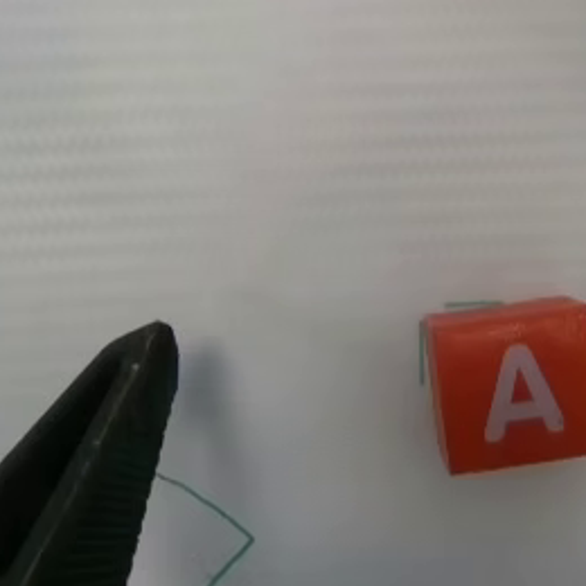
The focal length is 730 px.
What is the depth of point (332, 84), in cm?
13.6
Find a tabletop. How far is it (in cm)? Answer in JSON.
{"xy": [357, 134], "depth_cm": 13.8}
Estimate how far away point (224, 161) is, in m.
0.137
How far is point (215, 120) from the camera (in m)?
0.135
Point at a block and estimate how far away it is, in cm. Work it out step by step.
Position in the image: (510, 384)
Edges: (504, 308), (526, 462)
Size in pixels = √((526 - 504)² + (462 - 308)²) = 156 px
Real size ≈ 3.0 cm
Distance = focal length · real size / size in pixels = 730 · 3.0 / 156 = 14.0 cm
